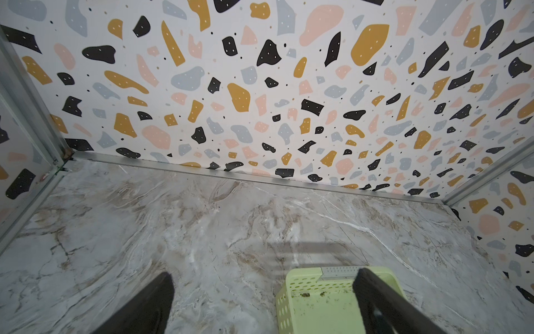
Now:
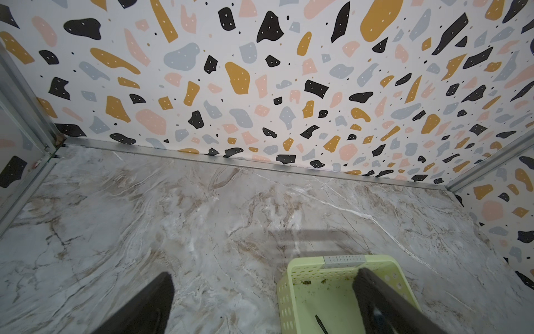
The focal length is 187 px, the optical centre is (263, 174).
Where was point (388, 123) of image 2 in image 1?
[382, 139]
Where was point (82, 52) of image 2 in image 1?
[97, 74]
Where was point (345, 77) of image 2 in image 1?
[339, 97]
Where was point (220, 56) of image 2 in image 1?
[223, 78]
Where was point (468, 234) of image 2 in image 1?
[466, 248]
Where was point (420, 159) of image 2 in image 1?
[414, 173]
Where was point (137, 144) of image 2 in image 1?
[141, 158]
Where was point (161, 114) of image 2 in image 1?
[166, 130]
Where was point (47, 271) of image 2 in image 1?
[50, 281]
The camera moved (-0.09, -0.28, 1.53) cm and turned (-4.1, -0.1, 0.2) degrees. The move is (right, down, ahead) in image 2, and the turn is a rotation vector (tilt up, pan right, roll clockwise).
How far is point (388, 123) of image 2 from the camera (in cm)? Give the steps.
In image 1: (382, 139)
Lens distortion: small
Without the rotation = (382, 139) rotated by (4.1, 0.1, -0.2) degrees = (384, 124)
Parallax in x = 384 − 388 = -4 px, too small to triangulate
Depth ≈ 46.8 cm
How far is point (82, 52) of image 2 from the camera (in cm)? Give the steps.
In image 1: (97, 74)
Lens distortion: small, but non-square pixels can throw off triangulation
Depth ≈ 29.8 cm
